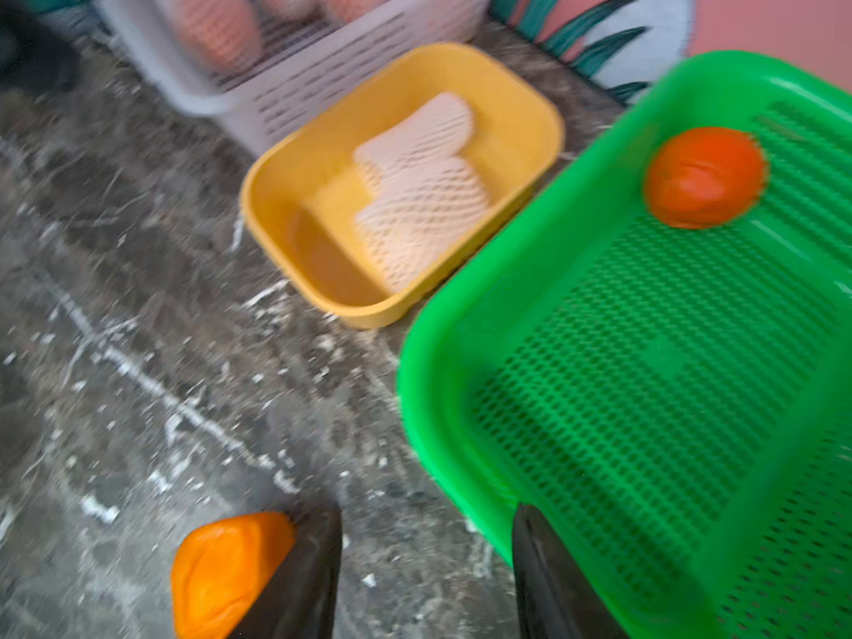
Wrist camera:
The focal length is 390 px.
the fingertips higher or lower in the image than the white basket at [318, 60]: lower
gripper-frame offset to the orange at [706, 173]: 8.3 inches to the right, 1.5 inches up and 9.4 inches forward
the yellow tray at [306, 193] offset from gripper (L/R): 4.3 inches to the left
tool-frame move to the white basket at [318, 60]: 3.2 inches to the left, 4.3 inches up and 10.9 inches forward
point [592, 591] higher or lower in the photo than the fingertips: lower
